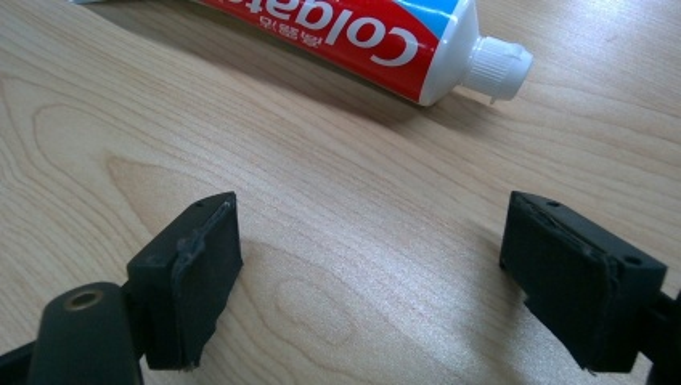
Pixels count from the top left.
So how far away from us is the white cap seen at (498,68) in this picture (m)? 0.110 m
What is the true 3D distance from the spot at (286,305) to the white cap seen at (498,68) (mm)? 97 mm
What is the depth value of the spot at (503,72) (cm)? 11.0 cm
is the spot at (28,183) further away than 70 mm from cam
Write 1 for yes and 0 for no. 1
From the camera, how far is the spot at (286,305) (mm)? 99 mm
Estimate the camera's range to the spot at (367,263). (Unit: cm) 10.5 cm
